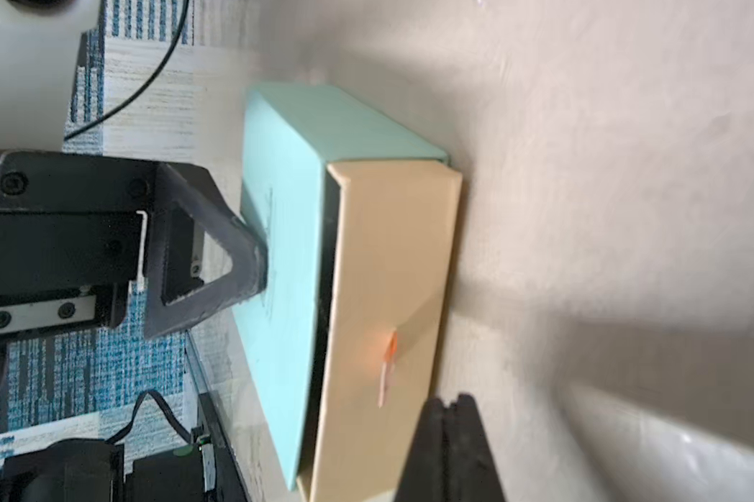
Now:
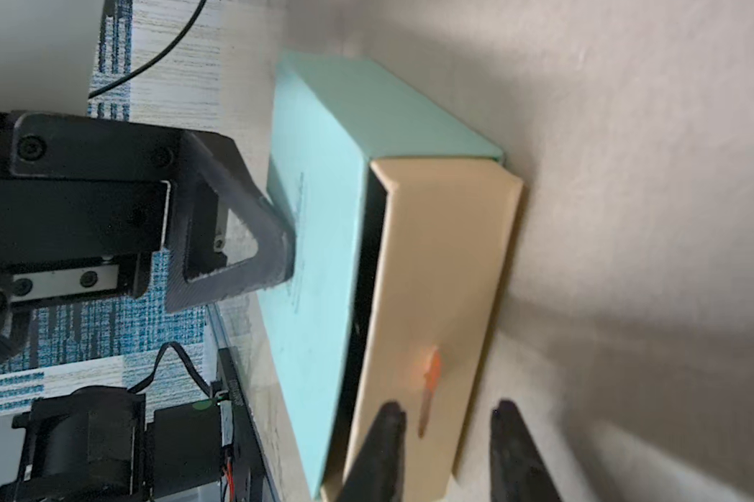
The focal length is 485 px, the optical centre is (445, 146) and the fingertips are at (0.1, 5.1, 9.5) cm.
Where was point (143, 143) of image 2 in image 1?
[120, 175]
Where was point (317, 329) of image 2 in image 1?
[289, 330]
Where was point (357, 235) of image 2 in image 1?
[318, 232]
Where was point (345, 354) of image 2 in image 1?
[313, 345]
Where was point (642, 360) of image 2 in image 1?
[564, 314]
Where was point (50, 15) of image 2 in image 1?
[30, 59]
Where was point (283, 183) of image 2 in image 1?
[254, 202]
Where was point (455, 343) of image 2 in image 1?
[411, 325]
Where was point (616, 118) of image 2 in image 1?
[531, 113]
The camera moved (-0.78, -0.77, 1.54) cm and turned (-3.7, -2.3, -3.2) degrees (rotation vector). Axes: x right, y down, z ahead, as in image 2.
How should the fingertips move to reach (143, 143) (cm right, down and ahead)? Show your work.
In image 1: (120, 175)
Lens distortion: small, but non-square pixels can throw off triangulation
Depth by eye ~ 19.0 cm
Right of the camera = (x - centre x) * depth / focal length = (143 - 445) * 19.0 / 485 = -11.8 cm
Down from the camera = (y - centre y) * depth / focal length = (143 - 146) * 19.0 / 485 = -0.1 cm
From the fingertips = (right, down, depth) - fingertips = (-11.8, -0.1, 19.0) - (0.1, 5.1, 9.5) = (-11.9, -5.2, 9.5) cm
Would the fingertips close on that exact spot? no
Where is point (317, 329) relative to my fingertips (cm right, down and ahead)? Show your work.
In image 1: (289, 330)
Lens distortion: small
Corrected for the turn = (289, 330) rotated by (3.7, 2.3, 3.2) degrees = (304, 285)
Shift in y = 285 - 329 = -44 px
Pixels from centre = 285 - 146 = 139 px
Depth = (focal length * move down - pixels from centre * move ahead) / shift = (485 * (-0.77) - 139 * 1.54) / (-44) = (-373.45 - 214.06) / (-44) = -587.51 / (-44) = 13.4 cm
Right of the camera ~ -3.5 cm
Down from the camera ~ 4.7 cm
From the fingertips = (right, down, depth) - fingertips = (-3.5, 4.7, 13.4) - (0.1, 5.1, 9.5) = (-3.6, -0.4, 3.9) cm
Would the fingertips close on that exact spot? no
